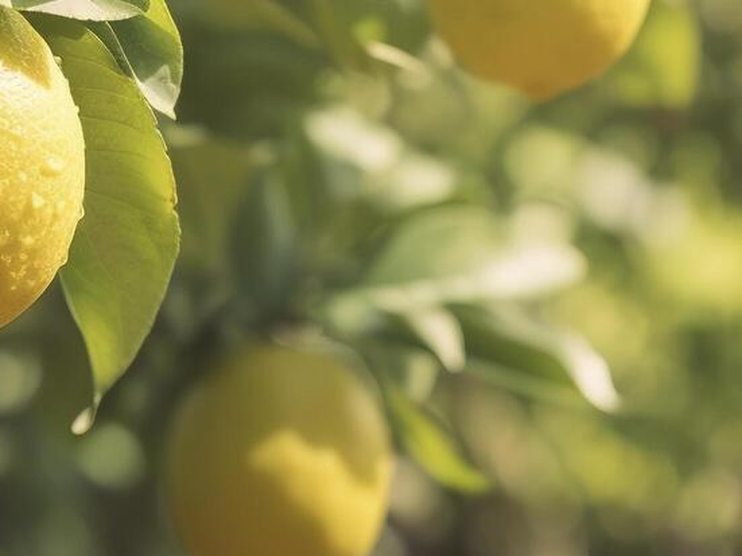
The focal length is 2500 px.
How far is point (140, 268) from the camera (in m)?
0.56
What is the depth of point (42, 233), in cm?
51.7
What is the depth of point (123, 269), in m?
0.56
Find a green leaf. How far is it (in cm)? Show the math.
Pixel: (117, 210)
Edges: (97, 41), (113, 384)
Span in the image = √((113 - 97)² + (384 - 41)²) = 343 px
Actual span ≈ 7.7 cm
Distance from the camera = focal length × actual span / span in the image = 2500 × 7.7 / 343 = 56.1 cm
